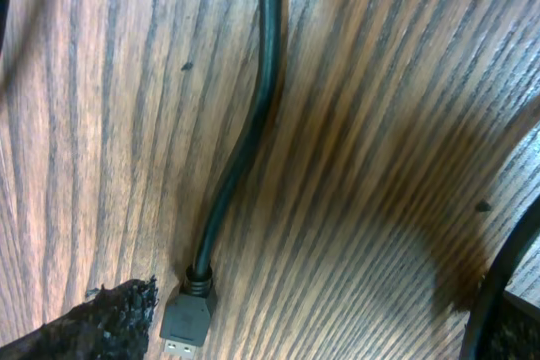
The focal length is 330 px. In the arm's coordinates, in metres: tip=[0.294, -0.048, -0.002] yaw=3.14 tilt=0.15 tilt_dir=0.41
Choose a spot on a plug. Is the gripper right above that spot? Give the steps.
Plug: at (189, 311)
Going straight down, the gripper lands at: (319, 277)
Offset right in the image ~ -0.045 m
Offset up in the image ~ -0.017 m
Image right, in the arm's axes = (cos(yaw), sin(yaw)) = (cos(3.14), sin(3.14)) = (-1.000, 0.002)
Image up, in the arm's axes = (-sin(yaw), cos(yaw)) = (-0.002, -1.000)
Move = offset right * image right + offset up * image up = -0.045 * (-1.000, 0.002) + (-0.017) * (-0.002, -1.000) = (0.045, 0.017) m
Goal = tip + move = (0.294, -0.048) + (0.045, 0.017) = (0.339, -0.031) m
Distance to move = sqrt(0.045**2 + 0.017**2) = 0.048 m
Lined up (within 0.02 m)? 0.048 >= 0.02, so no
